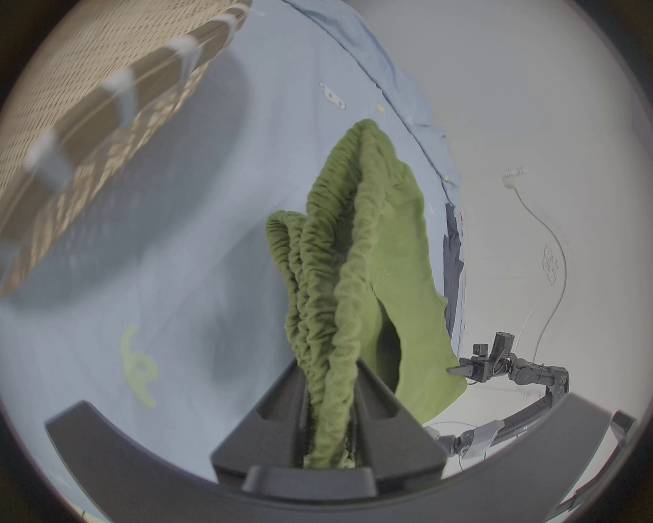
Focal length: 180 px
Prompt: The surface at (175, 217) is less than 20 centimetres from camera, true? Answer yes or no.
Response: Yes

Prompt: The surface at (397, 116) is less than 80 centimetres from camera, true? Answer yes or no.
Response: Yes

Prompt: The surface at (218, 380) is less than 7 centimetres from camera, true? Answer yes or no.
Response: No

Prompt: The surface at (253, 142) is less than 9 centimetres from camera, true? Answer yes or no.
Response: No

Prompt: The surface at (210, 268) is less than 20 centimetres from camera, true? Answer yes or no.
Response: Yes

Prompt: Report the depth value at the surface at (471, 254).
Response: Approx. 918 millimetres

